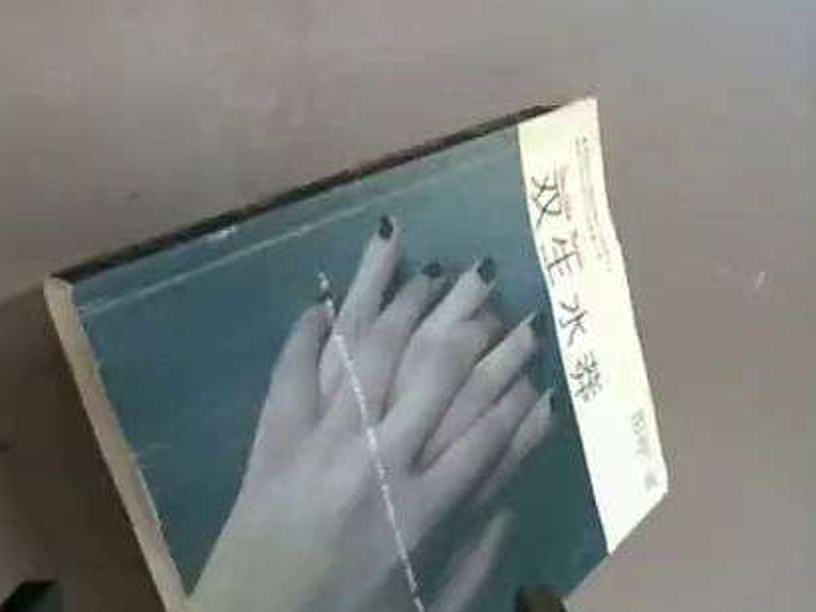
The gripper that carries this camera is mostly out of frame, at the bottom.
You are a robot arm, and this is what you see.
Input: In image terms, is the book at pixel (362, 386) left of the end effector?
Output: no
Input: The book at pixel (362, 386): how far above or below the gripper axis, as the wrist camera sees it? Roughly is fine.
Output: 3 cm up
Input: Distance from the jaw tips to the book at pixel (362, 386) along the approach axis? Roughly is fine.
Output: about 6 cm
